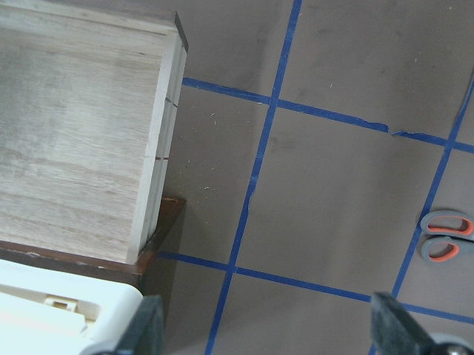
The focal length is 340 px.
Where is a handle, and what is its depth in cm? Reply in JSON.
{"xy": [463, 232], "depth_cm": 46.6}
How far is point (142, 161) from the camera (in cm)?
33.5
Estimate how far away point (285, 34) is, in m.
0.42
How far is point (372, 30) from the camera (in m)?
0.42
